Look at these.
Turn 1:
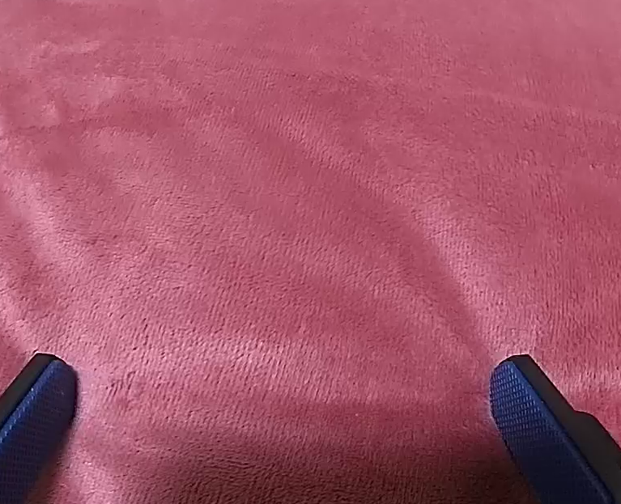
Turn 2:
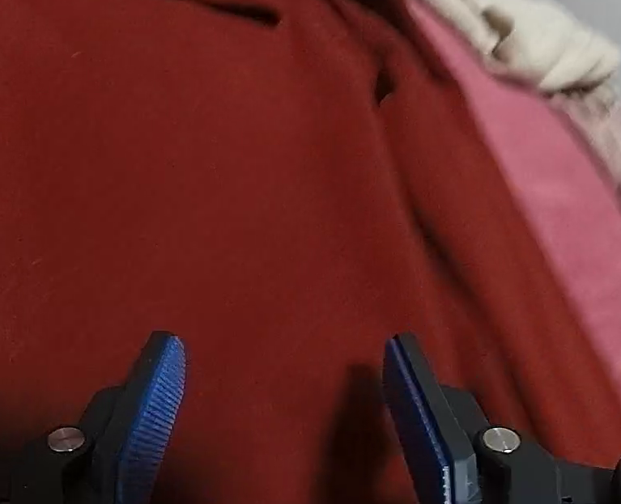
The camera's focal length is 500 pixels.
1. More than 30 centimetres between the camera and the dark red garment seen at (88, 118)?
No.
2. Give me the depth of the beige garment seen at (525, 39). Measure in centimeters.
43.3 centimetres.
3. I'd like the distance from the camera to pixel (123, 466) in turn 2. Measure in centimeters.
7.3 centimetres.
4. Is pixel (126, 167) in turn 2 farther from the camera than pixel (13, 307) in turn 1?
Yes.
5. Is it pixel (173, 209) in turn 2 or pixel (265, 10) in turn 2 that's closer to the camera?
Pixel (173, 209) in turn 2.
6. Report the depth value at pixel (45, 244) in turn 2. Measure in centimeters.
12.6 centimetres.
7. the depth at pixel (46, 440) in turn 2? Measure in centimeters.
7.3 centimetres.
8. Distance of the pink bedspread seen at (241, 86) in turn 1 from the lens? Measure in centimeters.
14.1 centimetres.
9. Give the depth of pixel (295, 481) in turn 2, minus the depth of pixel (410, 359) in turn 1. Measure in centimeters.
3.0 centimetres.
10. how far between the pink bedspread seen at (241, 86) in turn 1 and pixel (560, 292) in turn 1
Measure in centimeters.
10.5 centimetres.
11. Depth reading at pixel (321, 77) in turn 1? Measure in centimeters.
14.4 centimetres.
